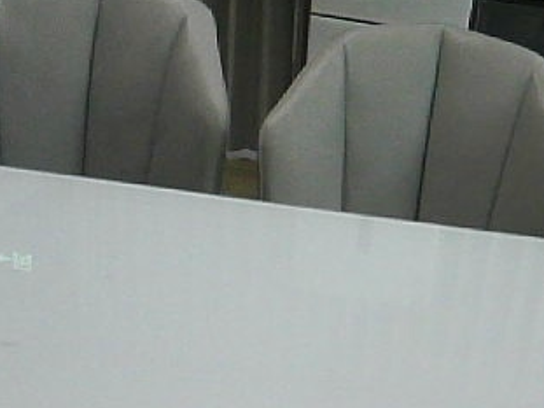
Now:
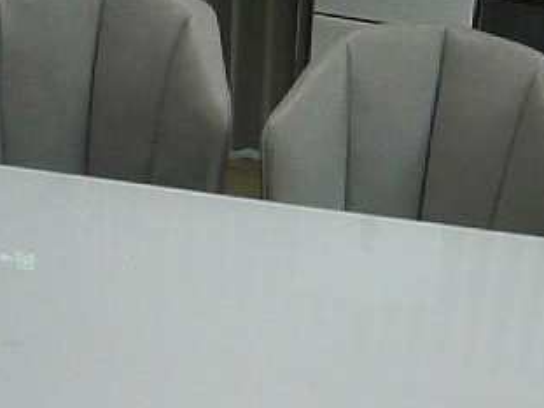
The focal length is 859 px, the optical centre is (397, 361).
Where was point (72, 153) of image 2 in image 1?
[69, 153]
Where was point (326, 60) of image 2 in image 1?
[323, 61]
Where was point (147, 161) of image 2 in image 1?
[144, 162]
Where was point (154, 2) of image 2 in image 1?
[152, 3]
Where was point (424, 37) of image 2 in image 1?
[421, 38]
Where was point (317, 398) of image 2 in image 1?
[314, 398]
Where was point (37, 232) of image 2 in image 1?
[34, 232]
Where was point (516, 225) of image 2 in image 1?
[513, 225]
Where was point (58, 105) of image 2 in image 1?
[55, 106]
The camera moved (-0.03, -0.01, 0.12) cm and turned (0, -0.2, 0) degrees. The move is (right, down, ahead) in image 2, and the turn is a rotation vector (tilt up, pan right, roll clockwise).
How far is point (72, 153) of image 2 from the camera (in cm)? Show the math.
Same point in image 1: (69, 153)
Lens distortion: small
Corrected for the turn = (69, 153) rotated by (0, 0.2, 0) degrees = (72, 153)
Disparity in x = 72 - 72 = 0 px, too small to triangulate
Depth ~ 138.1 cm
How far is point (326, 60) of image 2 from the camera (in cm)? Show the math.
Same point in image 1: (323, 61)
Lens distortion: small
Corrected for the turn = (323, 61) rotated by (0, 0.2, 0) degrees = (326, 61)
Disparity in y = 61 - 60 = 1 px, too small to triangulate
Depth ~ 128.3 cm
